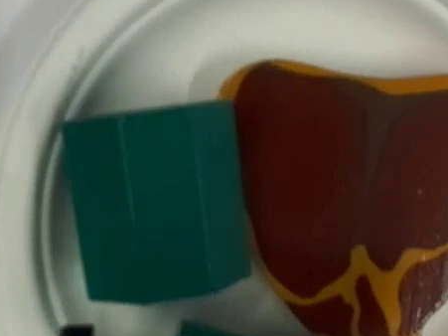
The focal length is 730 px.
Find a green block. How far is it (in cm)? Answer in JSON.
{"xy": [149, 159], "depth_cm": 15.4}
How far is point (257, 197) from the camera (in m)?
0.175
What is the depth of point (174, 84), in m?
0.180
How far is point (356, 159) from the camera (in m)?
0.171
